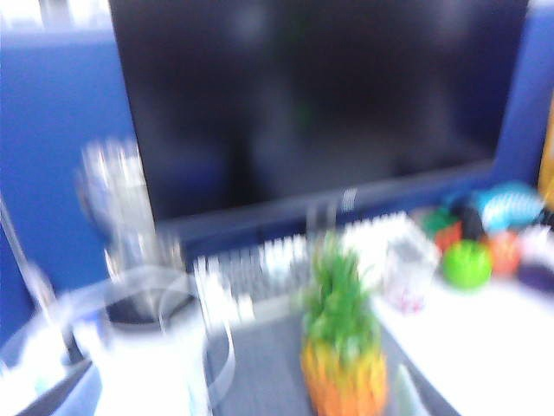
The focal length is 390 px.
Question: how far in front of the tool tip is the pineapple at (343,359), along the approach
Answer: About 21.8 cm.

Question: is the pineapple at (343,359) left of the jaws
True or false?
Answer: False.

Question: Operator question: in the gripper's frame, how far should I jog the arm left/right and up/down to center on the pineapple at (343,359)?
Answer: 6.8 cm right and 25.5 cm down.

